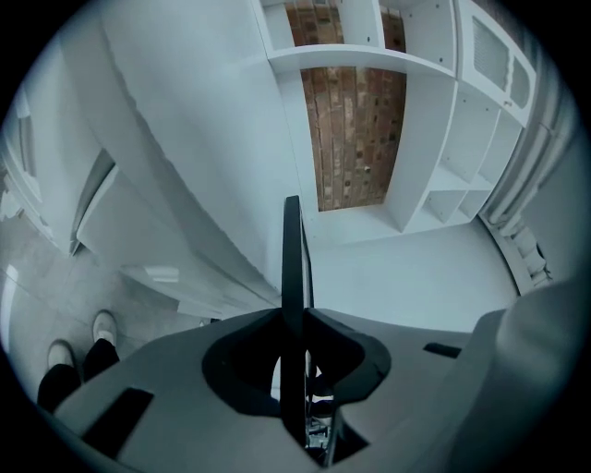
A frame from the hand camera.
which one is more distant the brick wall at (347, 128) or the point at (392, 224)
The point at (392, 224).
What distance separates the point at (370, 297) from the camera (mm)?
663 mm.
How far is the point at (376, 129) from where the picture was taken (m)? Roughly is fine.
0.51 m.
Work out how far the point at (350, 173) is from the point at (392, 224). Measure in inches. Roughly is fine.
15 in.
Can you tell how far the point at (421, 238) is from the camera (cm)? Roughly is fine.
66 cm.
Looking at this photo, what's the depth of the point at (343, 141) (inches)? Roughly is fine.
23 in.
